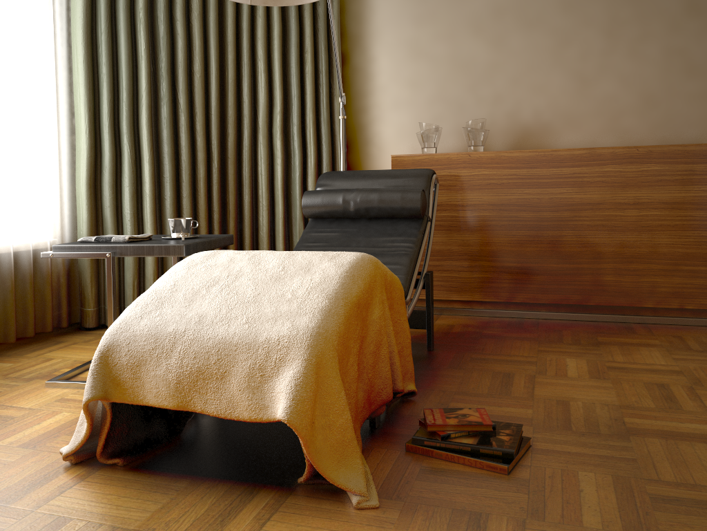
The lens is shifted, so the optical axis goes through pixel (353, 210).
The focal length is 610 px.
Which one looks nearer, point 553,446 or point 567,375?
point 553,446

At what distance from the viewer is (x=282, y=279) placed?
1663 mm

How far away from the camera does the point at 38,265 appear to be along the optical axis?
295cm

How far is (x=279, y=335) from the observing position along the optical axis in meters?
1.43

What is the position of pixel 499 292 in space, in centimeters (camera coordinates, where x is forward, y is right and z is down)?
(329, 79, 44)

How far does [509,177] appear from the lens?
10.7 ft

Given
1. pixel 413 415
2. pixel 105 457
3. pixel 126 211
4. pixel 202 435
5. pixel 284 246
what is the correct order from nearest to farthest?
pixel 105 457, pixel 202 435, pixel 413 415, pixel 126 211, pixel 284 246

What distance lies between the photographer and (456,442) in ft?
5.18

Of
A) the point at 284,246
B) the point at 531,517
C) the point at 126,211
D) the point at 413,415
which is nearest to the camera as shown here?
the point at 531,517

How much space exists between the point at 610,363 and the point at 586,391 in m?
0.40

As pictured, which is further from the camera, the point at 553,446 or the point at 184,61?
the point at 184,61

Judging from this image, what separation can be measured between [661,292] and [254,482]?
2396mm

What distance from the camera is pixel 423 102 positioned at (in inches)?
151

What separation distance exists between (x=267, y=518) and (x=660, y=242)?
250cm

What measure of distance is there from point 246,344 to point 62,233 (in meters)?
2.03

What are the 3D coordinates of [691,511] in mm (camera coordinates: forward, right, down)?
(1301, 721, 641)

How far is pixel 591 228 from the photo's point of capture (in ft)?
10.3

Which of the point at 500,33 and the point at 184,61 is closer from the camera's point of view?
the point at 184,61

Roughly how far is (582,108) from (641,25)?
544mm

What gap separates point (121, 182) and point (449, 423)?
2.28 metres

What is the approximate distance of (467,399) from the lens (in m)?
2.02

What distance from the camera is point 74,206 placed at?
10.4 ft

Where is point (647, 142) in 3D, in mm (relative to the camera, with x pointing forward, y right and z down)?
(3448, 1665, -383)
